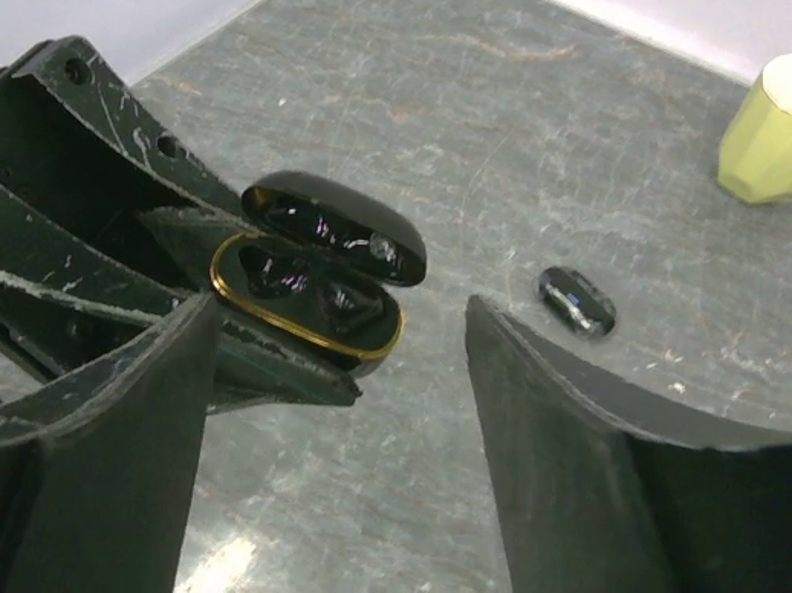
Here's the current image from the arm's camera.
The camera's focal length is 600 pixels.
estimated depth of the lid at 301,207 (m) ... 0.159
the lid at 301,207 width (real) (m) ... 0.017
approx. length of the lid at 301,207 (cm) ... 5.0
